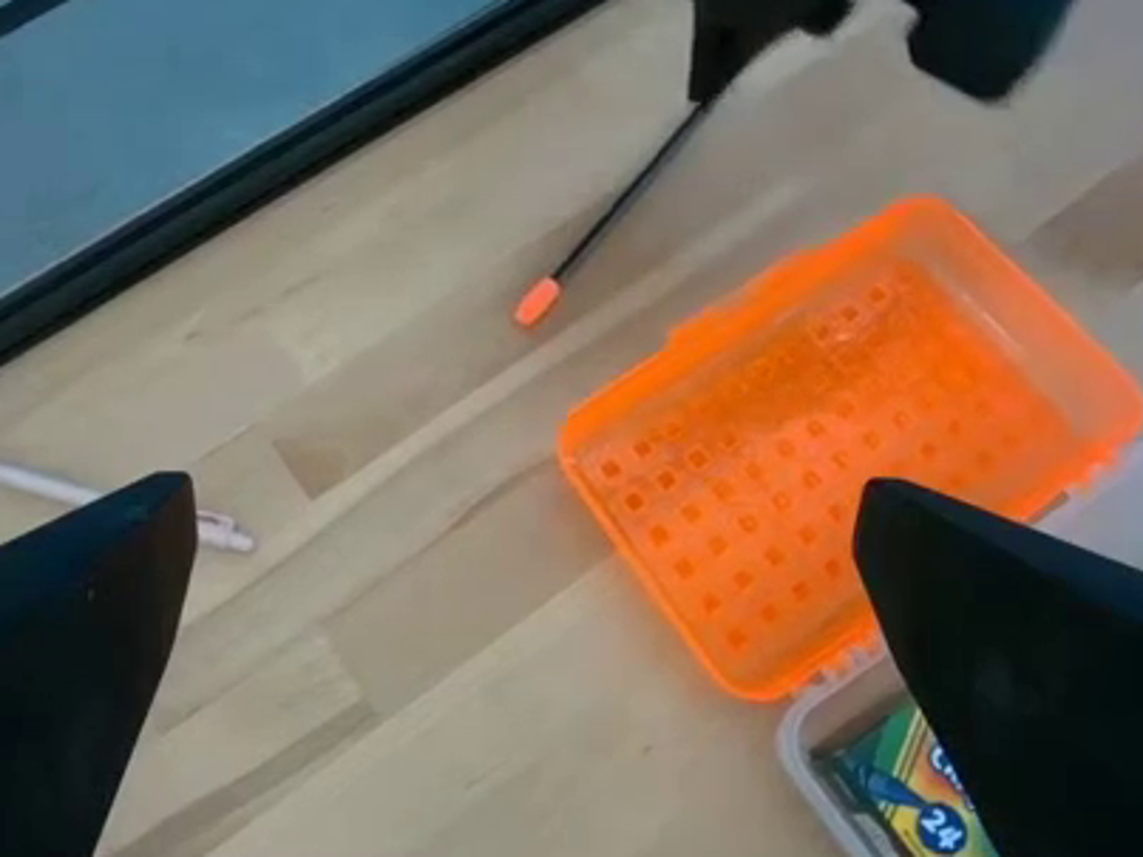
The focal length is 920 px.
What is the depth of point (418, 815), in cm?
35.0
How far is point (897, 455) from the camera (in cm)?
39.3
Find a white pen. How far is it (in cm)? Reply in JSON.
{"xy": [219, 534], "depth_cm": 39.8}
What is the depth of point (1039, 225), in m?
0.441
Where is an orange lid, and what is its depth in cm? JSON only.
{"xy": [894, 361], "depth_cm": 41.1}
